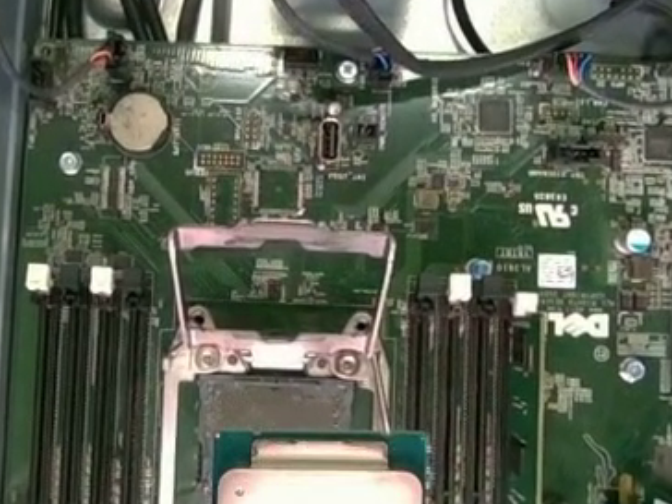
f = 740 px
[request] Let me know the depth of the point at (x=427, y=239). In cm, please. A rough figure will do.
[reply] 25 centimetres
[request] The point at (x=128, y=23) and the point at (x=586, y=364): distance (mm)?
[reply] 203 millimetres
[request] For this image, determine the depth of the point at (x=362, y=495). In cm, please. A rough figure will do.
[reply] 15 centimetres
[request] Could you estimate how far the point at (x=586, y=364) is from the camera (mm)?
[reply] 257 millimetres
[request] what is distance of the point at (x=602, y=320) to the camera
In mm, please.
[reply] 258 millimetres
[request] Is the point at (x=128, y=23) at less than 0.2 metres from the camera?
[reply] No
